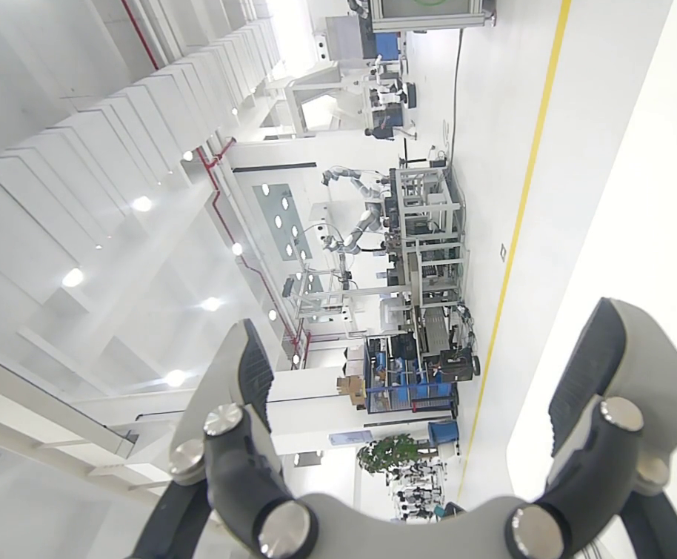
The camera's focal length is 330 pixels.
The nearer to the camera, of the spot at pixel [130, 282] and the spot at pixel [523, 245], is the spot at pixel [523, 245].
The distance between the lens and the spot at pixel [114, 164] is 3.57 metres.
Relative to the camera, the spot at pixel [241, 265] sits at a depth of 6.56 metres.
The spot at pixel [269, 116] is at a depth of 6.73 metres.
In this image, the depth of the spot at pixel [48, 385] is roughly 3.46 metres.
